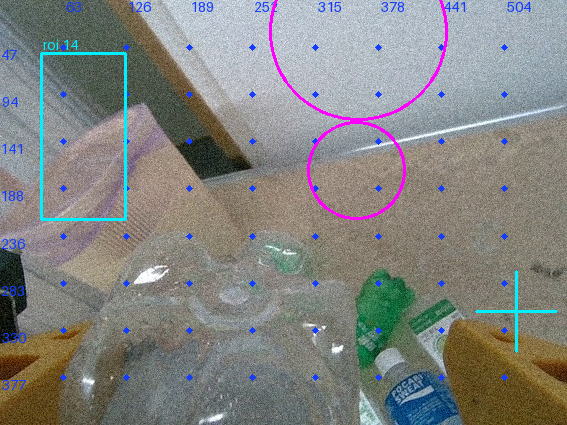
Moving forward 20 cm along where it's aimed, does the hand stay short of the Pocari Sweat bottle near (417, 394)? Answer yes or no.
no
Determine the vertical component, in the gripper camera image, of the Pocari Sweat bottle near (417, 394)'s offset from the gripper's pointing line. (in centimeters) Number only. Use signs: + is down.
+22.9
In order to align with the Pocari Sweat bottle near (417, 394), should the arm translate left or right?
right
